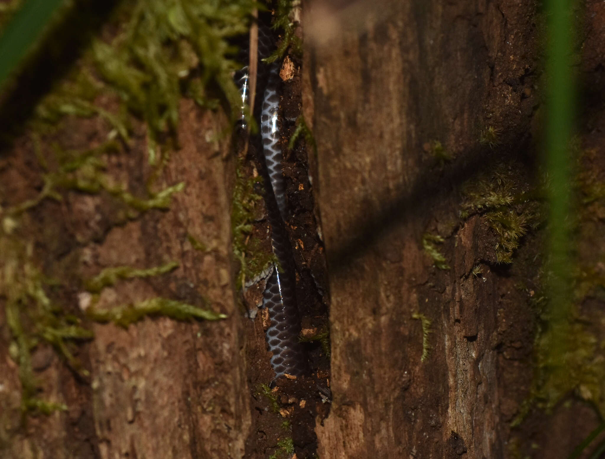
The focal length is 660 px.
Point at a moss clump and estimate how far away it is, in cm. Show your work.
Pixel: (152, 310)
Endpoints: (86, 314), (223, 314)
Apparent size = 223 - 86 = 137 px
Actual size ~ 3.1 cm
Depth = focal length * actual size / apparent size = 660 * 3.1 / 137 = 14.9 cm
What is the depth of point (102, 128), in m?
0.140
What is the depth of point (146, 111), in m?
0.142
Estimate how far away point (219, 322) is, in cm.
15.9
